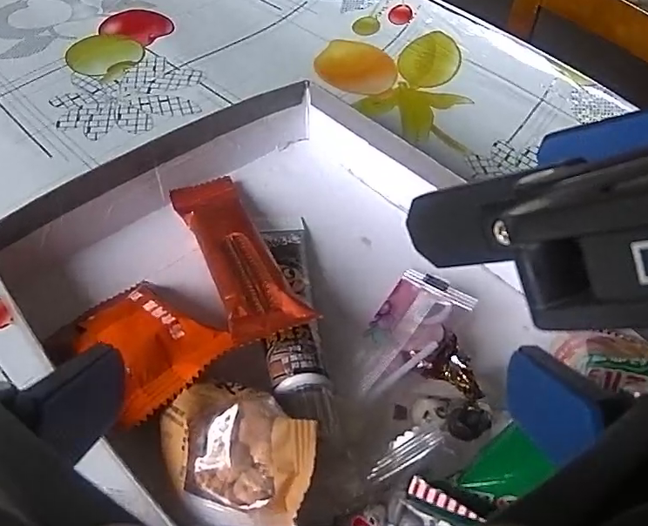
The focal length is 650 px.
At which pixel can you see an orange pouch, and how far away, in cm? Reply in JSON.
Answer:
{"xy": [157, 346], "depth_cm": 22.7}

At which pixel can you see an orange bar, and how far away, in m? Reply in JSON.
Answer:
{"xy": [243, 259], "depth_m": 0.264}

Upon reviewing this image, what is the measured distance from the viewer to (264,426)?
0.19 meters

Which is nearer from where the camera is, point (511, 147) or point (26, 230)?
point (26, 230)

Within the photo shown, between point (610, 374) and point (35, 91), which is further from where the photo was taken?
point (35, 91)

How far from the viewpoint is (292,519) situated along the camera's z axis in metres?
0.19

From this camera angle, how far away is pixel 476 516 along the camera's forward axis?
177mm

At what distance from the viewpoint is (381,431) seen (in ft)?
0.80

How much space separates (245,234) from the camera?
10.77 inches

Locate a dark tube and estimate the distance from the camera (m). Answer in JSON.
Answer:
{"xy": [293, 354], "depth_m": 0.244}

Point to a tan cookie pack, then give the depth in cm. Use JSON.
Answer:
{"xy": [239, 446], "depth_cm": 19.3}

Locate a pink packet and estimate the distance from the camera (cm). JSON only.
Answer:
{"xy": [407, 323], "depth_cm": 27.2}

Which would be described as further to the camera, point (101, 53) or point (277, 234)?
point (101, 53)

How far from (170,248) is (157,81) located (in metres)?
0.14

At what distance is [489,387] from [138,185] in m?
0.19

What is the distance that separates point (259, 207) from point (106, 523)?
0.27 metres

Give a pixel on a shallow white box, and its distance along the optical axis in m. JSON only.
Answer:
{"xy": [143, 182], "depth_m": 0.301}

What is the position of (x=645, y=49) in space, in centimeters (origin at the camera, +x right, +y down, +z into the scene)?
(50.9, -32.3, 88.4)

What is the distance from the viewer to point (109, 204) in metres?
0.29

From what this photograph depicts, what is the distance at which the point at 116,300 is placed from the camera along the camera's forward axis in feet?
0.84

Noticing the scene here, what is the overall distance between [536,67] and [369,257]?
191mm

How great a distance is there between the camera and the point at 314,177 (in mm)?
344

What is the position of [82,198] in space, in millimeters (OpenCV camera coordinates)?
(-110, -28, 278)
